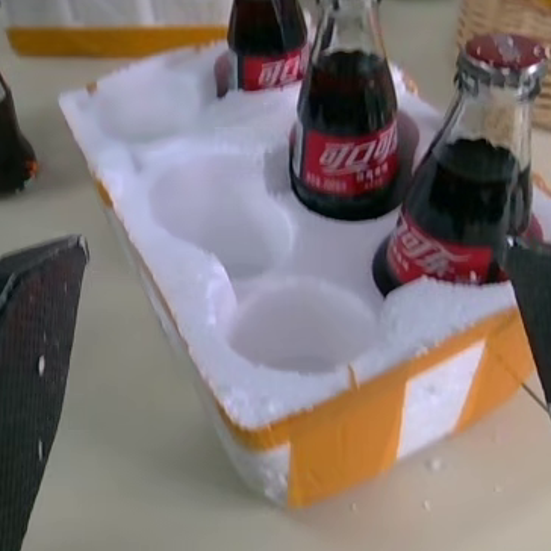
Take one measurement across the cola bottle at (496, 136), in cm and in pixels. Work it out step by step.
Actual span: about 9.3 cm
Edges: (438, 278), (536, 43)
Span in pixels = sqrt((536 - 438)^2 + (278 - 43)^2) = 255 px
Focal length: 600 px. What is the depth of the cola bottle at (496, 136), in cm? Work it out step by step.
Depth = focal length * actual span / span in pixels = 600 * 9.3 / 255 = 21.9 cm
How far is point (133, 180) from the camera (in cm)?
31.0
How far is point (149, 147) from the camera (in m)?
0.325
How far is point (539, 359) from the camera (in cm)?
9.0
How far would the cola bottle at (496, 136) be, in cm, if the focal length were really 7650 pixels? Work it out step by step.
Depth = focal length * actual span / span in pixels = 7650 * 9.3 / 255 = 279.0 cm
